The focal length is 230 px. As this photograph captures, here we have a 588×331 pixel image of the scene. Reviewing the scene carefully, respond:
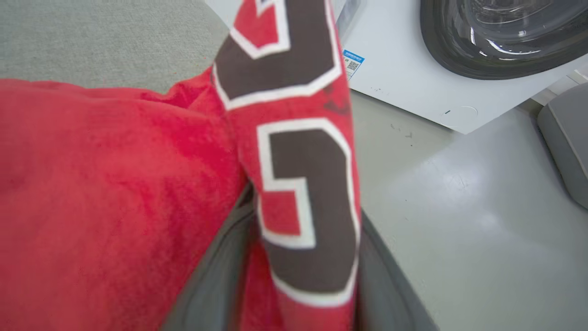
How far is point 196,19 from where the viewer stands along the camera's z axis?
211mm

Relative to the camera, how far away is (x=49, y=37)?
0.147 m

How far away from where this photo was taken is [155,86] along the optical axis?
0.506ft

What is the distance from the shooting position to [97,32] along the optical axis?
0.531ft

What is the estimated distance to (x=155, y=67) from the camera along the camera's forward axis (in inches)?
6.40

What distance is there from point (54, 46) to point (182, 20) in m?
0.099

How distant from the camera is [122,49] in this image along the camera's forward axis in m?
0.161

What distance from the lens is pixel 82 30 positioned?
15.9cm

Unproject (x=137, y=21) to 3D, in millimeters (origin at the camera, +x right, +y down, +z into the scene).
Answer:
(-129, -118, 181)

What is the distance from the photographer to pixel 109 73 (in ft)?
0.482

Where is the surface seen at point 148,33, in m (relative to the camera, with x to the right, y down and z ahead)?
(-0.117, -0.105, 0.178)

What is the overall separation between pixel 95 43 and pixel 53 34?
29 millimetres

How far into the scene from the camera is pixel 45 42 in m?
0.143

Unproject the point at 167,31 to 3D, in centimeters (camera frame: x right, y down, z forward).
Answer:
(-10.6, -11.2, 18.7)
